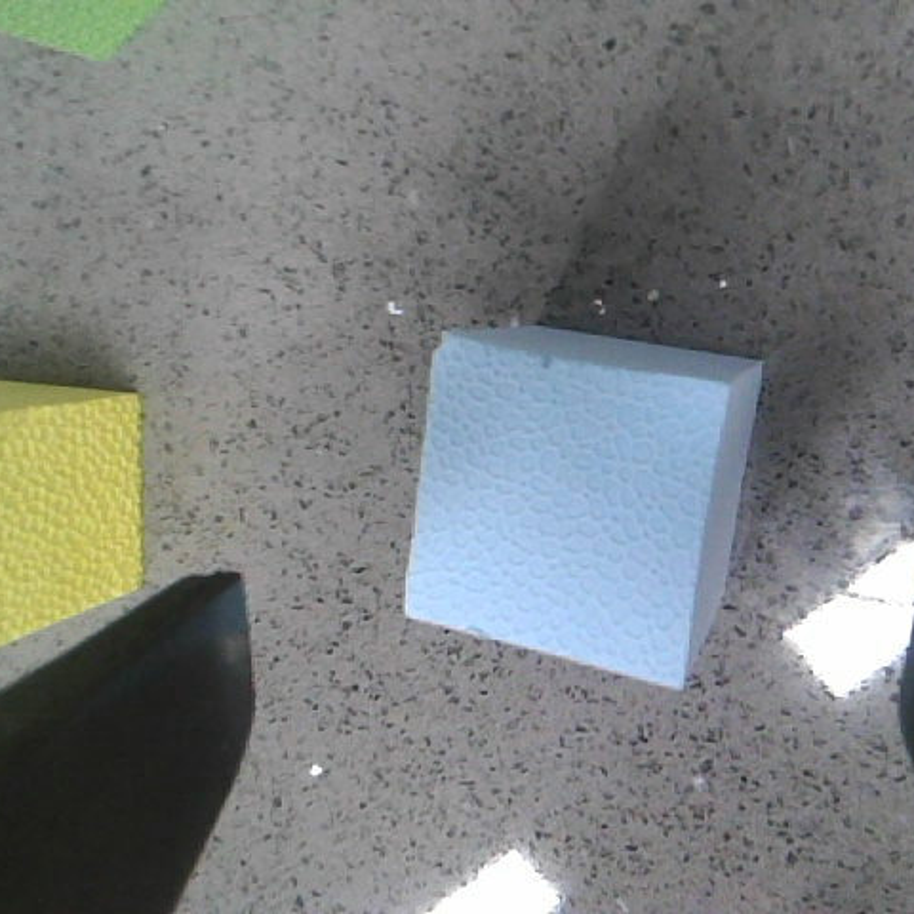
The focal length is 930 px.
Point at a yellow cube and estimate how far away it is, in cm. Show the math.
Position in the image: (48, 503)
Edges: (53, 385), (53, 623)
Span in pixels = 623 - 385 = 238 px
Real span ≈ 6.5 cm
Depth = focal length * real span / span in pixels = 930 * 6.5 / 238 = 25.4 cm
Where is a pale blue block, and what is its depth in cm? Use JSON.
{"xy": [572, 499], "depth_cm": 17.8}
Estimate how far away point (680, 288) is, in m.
0.228
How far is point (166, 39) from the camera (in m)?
0.262
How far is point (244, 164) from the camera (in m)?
0.259
